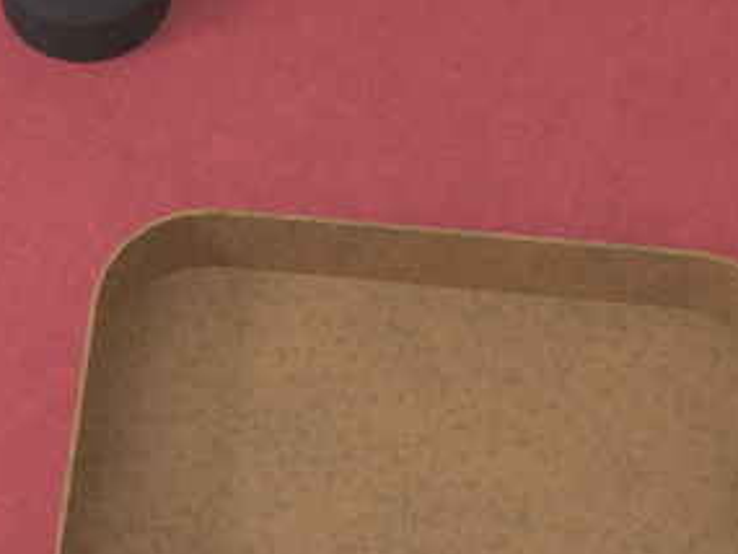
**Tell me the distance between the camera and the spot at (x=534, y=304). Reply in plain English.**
The spot at (x=534, y=304) sits about 82.6 centimeters away.

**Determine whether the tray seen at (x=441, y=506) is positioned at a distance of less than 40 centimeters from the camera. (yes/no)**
No.

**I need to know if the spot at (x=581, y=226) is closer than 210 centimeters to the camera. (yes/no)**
Yes.

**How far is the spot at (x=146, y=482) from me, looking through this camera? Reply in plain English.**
78.4 centimeters from the camera.

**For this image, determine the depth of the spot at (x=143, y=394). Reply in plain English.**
The depth is 80.0 centimeters.

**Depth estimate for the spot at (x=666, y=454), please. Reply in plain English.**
80.1 centimeters, roughly.

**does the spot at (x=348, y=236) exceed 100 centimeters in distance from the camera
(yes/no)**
No.

